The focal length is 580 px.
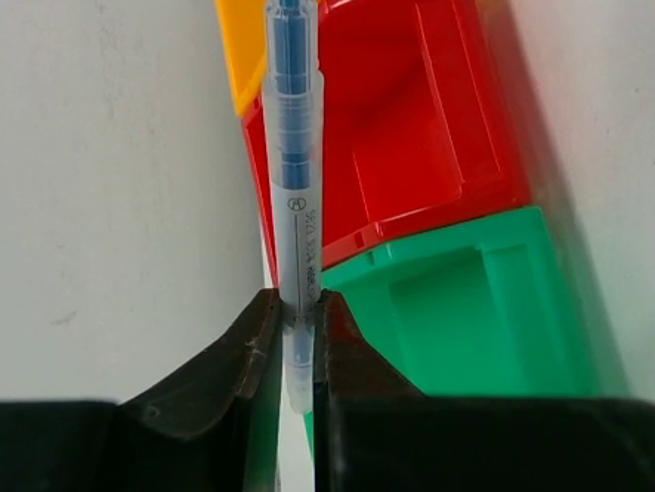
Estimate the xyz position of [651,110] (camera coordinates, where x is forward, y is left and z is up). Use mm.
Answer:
(220, -124, 52)

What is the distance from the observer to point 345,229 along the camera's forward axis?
39.6 centimetres

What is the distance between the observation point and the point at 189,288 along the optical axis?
66.6cm

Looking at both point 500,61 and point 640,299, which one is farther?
point 500,61

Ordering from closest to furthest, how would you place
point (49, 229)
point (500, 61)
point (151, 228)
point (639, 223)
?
point (639, 223), point (500, 61), point (49, 229), point (151, 228)

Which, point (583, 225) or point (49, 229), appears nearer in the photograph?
point (583, 225)

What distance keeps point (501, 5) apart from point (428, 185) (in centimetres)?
10.7

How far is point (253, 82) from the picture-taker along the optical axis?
1.175 feet

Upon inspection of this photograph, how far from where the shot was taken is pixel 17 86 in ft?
1.82

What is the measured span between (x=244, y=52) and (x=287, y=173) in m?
0.32

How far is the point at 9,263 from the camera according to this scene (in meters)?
0.58

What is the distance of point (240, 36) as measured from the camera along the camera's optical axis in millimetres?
396

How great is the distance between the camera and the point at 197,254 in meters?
0.66

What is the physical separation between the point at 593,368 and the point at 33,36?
56.3 cm

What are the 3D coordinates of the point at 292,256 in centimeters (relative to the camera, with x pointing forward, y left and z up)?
(12.2, 0.8, -0.2)

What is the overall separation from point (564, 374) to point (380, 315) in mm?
166

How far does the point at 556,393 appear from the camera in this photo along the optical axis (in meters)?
0.24

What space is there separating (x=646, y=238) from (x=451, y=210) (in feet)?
0.25

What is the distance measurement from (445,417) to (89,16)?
0.64 m

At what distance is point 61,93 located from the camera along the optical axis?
22.51 inches

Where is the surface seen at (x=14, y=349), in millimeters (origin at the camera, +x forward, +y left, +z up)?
(595, 326, -108)

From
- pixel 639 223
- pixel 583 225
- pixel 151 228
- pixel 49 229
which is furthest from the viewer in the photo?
pixel 151 228

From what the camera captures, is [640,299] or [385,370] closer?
[385,370]
